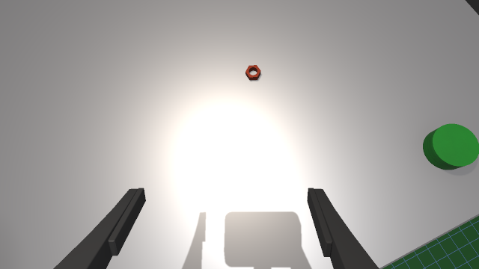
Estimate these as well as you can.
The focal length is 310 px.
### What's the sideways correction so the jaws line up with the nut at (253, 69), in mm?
right by 17 millimetres

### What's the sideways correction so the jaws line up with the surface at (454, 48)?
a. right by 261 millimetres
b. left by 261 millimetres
a. right by 261 millimetres

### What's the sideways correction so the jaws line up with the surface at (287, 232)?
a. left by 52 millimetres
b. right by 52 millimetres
b. right by 52 millimetres

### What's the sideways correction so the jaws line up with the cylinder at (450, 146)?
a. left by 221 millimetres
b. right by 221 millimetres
b. right by 221 millimetres

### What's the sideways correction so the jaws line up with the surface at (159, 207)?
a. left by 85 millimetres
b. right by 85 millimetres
a. left by 85 millimetres

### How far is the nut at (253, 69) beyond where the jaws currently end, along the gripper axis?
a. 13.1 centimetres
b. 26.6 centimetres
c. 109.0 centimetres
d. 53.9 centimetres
b. 26.6 centimetres

